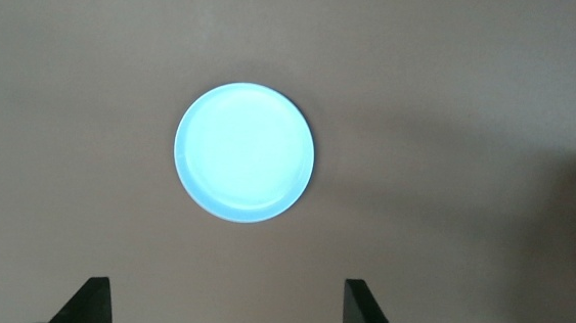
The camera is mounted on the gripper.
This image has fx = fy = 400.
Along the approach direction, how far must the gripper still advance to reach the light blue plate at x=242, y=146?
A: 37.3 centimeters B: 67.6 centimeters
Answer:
A
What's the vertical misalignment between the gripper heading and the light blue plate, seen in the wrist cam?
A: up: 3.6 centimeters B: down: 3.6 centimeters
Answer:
A
